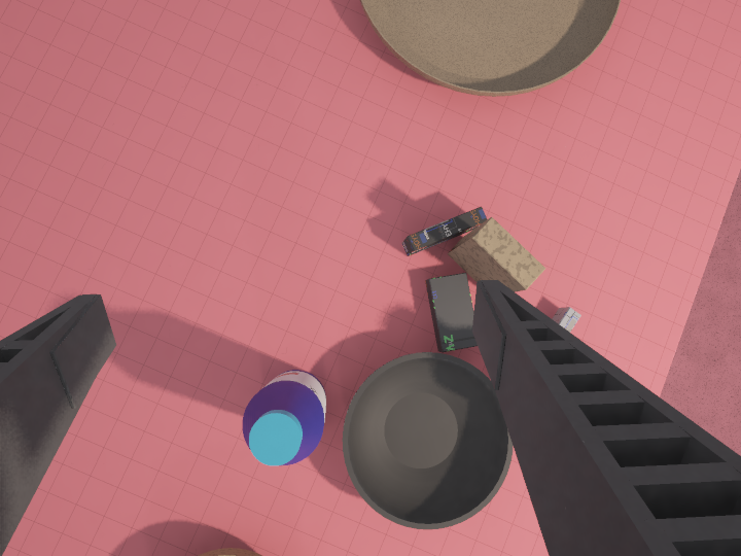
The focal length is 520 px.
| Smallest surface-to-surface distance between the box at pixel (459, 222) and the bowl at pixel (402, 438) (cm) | 9 |
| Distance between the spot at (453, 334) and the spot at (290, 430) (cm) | 20 |
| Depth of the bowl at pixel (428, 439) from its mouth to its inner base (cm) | 4 |
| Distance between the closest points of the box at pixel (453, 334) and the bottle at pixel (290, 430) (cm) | 11 |
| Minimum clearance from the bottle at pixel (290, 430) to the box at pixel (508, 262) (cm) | 16 |
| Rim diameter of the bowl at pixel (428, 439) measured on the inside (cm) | 13 |
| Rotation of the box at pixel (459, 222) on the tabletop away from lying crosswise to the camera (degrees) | 23 |
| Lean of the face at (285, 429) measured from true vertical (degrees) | 90 |
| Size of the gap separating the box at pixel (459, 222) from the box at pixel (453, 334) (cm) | 3 |
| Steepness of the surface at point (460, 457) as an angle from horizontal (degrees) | 25 |
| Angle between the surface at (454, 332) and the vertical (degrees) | 90 |
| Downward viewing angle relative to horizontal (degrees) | 83 |
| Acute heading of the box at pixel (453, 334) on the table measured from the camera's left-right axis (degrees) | 80 |
